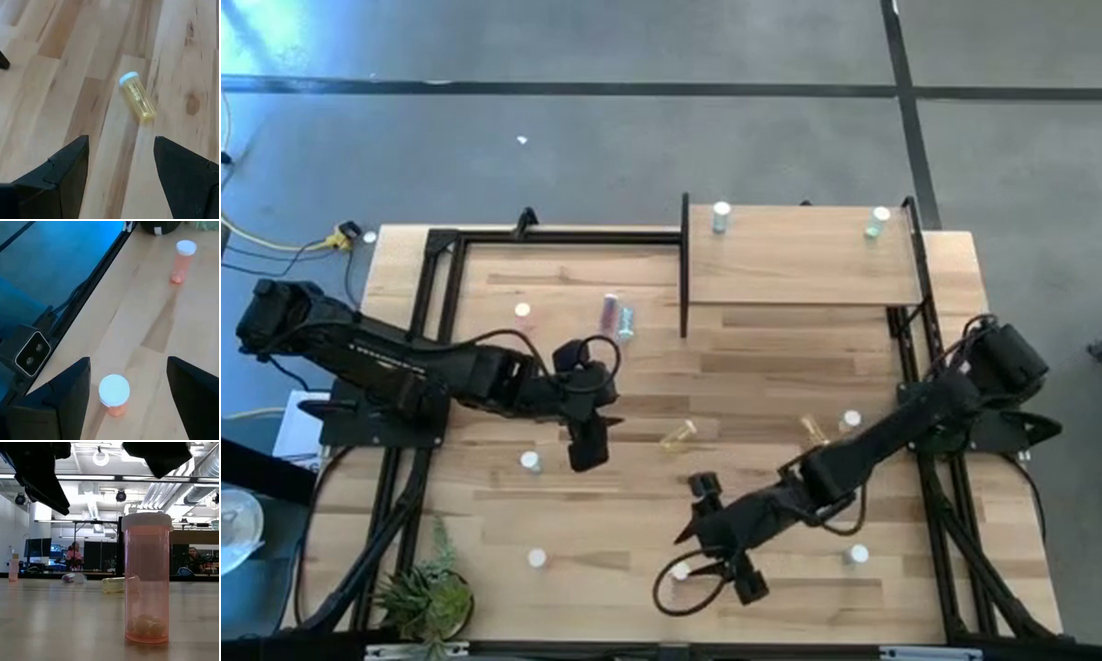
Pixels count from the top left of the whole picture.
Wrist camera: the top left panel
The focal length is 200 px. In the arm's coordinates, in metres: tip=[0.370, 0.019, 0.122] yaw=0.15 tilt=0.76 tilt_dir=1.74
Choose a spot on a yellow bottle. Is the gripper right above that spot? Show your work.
Yellow bottle: at (137, 96)
Spot straight below the gripper: (118, 172)
Offset right in the picture ≈ 0.027 m
Offset up in the picture ≈ 0.094 m
Picture right, in the arm's axes = (cos(yaw), sin(yaw)) = (cos(0.15), sin(0.15)) = (0.989, 0.149)
Picture up, in the arm's axes = (-sin(yaw), cos(yaw)) = (-0.149, 0.989)
Move = offset right × picture right + offset up × picture up = 0.027 × (0.989, 0.149) + 0.094 × (-0.149, 0.989) = (0.013, 0.097) m
New position = tip + move = (0.370, 0.019) + (0.013, 0.097) = (0.383, 0.116) m
Length of the move = √(0.013² + 0.097²) = 0.098 m
Lined up (within 0.02 m)? 0.098 ≥ 0.02, so no
